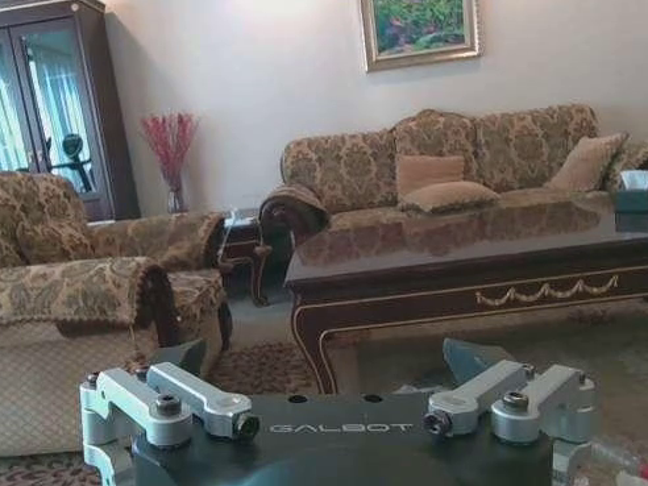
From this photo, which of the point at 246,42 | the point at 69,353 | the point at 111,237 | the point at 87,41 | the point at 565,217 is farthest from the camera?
the point at 246,42

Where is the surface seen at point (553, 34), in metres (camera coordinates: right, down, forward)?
(1.580, -1.436, 3.599)

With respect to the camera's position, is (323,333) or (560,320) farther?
(560,320)

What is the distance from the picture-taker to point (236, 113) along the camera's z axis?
12.174ft

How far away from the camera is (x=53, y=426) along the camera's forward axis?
1.64 meters

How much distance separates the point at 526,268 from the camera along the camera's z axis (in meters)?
1.71

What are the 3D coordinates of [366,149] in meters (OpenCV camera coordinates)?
(0.283, -0.627, 3.471)

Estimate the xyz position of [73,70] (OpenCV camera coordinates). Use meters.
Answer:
(-1.648, -1.135, 3.284)

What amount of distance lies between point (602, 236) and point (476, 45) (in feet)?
7.57

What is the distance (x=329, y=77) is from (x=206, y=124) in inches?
37.67

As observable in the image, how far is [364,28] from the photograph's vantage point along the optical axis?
11.788 ft

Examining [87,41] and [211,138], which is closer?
[87,41]

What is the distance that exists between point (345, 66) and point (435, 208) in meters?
1.40

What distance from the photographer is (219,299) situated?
7.187 ft

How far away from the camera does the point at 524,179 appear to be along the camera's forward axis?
340.9 cm

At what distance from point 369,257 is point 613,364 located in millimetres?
985

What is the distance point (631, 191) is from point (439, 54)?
198.1cm

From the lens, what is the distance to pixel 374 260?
6.023 ft

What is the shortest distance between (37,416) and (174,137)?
240.9 cm

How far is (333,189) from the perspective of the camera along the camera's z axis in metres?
3.46

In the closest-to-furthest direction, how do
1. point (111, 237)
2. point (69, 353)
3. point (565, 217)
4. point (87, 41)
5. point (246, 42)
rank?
point (69, 353), point (565, 217), point (111, 237), point (87, 41), point (246, 42)

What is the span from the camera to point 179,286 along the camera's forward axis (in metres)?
1.98

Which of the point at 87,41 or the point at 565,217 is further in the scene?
the point at 87,41
